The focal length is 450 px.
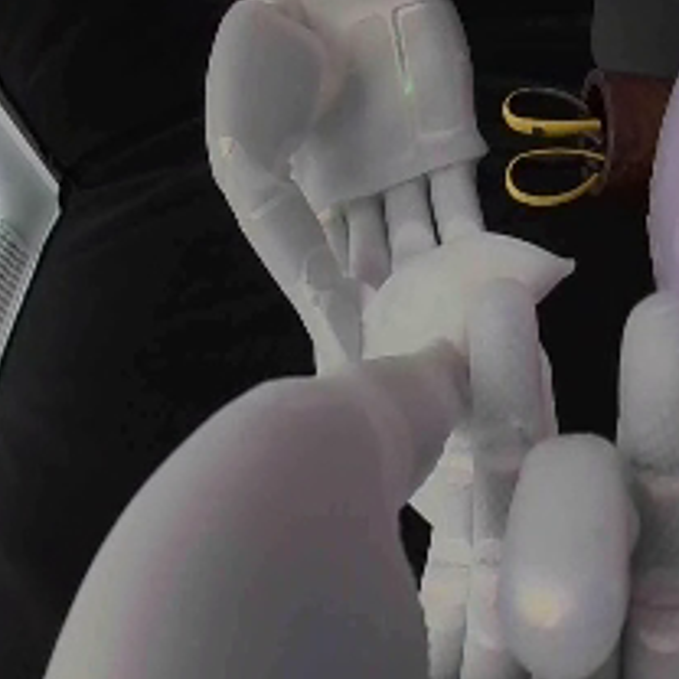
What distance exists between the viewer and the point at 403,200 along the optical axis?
16.3cm

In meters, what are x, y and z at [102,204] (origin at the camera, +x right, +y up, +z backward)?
(-0.818, 0.413, -1.450)

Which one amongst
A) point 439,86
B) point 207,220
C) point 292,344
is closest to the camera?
point 439,86

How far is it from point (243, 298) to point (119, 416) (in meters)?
0.348

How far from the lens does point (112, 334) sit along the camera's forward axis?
1.076 meters

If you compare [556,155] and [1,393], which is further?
[1,393]

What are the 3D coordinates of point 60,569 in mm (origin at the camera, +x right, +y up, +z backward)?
(-610, -355, -787)

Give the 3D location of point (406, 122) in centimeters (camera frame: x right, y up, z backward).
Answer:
(2.3, 6.4, -15.7)

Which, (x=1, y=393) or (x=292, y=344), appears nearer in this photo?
(x=292, y=344)

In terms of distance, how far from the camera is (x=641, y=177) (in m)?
0.293

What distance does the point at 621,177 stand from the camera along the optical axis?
11.83 inches

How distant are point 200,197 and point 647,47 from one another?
107.1 cm

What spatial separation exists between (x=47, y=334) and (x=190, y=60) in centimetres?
76.4

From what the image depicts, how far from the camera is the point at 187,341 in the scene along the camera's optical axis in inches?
37.69

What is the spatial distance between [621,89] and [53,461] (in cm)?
117.7

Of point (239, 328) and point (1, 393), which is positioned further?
point (1, 393)

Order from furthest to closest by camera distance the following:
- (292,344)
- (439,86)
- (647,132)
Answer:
(292,344)
(647,132)
(439,86)

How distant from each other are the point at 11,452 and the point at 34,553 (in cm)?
32.0

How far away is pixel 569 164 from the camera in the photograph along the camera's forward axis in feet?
1.092

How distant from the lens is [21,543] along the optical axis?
86.3 centimetres

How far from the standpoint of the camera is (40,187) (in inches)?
59.45

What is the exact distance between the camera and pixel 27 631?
0.740m

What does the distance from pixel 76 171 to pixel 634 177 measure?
182.1 cm
